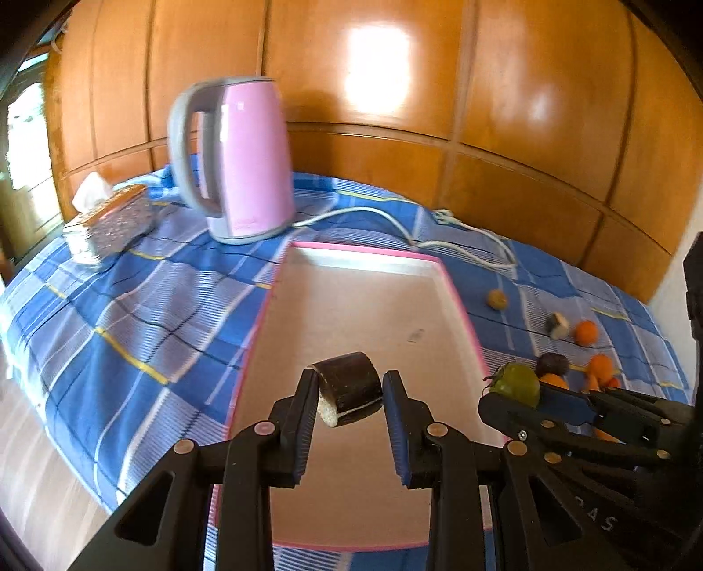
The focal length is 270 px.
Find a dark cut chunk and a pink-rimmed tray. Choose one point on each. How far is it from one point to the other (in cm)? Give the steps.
Dark cut chunk: pixel (349, 388), depth ~ 11.7 cm
Pink-rimmed tray: pixel (457, 302), depth ~ 26.3 cm
Offset in the image plane ~ 11.8 cm
Depth offset = 26.3 - 11.7 = 14.6 cm
Distance = sqrt(offset in the image plane**2 + depth offset**2) = sqrt(11.8**2 + 14.6**2) = 18.8 cm
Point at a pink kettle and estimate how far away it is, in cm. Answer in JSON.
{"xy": [239, 160], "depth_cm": 28.7}
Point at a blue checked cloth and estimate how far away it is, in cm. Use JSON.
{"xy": [131, 316], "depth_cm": 23.8}
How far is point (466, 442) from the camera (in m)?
0.070
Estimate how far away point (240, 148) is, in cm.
27.8
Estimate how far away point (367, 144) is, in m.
0.443
